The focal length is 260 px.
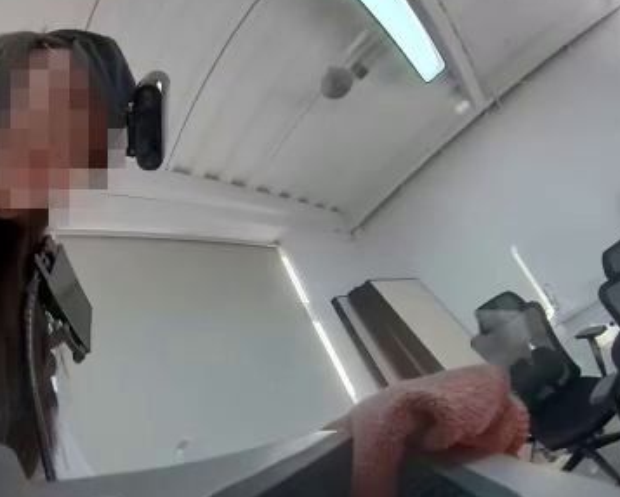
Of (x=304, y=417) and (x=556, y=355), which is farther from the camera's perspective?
(x=304, y=417)

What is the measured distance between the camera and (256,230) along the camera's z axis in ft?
7.757

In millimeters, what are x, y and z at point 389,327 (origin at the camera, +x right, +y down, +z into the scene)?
(602, 599, 1879)

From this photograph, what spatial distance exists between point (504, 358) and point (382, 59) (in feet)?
7.515

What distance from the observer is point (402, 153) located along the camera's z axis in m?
2.776

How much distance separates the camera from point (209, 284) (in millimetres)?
1898

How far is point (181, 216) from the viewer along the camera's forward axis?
76.04 inches

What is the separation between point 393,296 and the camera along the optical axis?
2051 mm

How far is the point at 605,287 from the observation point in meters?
0.773

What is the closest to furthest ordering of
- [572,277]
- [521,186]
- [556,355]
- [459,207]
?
1. [556,355]
2. [572,277]
3. [521,186]
4. [459,207]

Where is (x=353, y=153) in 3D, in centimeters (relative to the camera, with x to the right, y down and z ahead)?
(39.7, -93.5, 256.0)

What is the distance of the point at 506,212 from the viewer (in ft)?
6.721

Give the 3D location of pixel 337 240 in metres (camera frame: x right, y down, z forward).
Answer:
(0.312, -0.094, 3.040)

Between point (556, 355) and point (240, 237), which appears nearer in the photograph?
point (556, 355)

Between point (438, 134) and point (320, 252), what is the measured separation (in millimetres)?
1747

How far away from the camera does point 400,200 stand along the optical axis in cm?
290.3

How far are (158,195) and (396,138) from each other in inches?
85.48

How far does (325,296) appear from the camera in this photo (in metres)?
2.328

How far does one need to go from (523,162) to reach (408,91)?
4.076 feet

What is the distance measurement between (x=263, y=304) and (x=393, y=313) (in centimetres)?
101.0

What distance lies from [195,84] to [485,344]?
2433 mm

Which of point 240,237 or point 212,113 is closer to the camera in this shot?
point 212,113

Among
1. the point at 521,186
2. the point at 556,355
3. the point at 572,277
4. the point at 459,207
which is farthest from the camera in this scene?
the point at 459,207
